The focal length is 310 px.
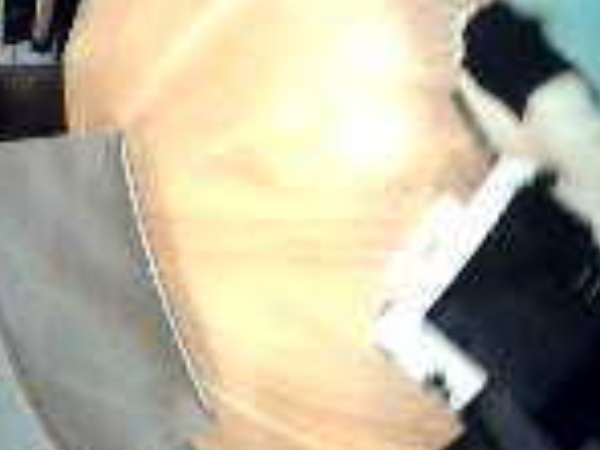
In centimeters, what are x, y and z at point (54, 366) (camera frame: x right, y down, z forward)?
(-20.2, 11.8, 19.7)

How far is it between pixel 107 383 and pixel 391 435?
9.27 inches

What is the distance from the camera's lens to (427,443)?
0.387 ft

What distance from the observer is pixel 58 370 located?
19.9 centimetres

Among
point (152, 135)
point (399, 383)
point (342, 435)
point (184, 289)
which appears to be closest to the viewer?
point (399, 383)

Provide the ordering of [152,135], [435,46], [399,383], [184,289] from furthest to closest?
[184,289]
[152,135]
[399,383]
[435,46]

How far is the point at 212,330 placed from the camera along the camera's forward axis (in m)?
0.229

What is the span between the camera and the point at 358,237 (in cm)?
11.7

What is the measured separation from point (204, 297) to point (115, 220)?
0.117 meters

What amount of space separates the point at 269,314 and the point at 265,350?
0.032 metres

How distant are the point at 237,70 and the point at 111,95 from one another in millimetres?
227

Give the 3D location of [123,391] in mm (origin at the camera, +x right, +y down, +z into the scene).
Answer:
(-159, 150, 234)

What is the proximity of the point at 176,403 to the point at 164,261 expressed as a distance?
0.468 feet

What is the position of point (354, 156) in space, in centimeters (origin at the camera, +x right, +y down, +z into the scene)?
(2.0, -2.5, 10.9)

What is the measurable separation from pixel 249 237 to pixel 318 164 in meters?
0.064

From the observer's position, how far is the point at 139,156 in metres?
0.248

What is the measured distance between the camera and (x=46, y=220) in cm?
21.1

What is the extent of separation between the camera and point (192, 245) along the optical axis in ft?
0.701

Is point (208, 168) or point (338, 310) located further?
point (208, 168)

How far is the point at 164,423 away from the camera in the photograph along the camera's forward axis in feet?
0.828

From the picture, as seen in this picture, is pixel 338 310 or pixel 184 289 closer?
pixel 338 310

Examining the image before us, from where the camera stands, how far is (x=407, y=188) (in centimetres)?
9.9
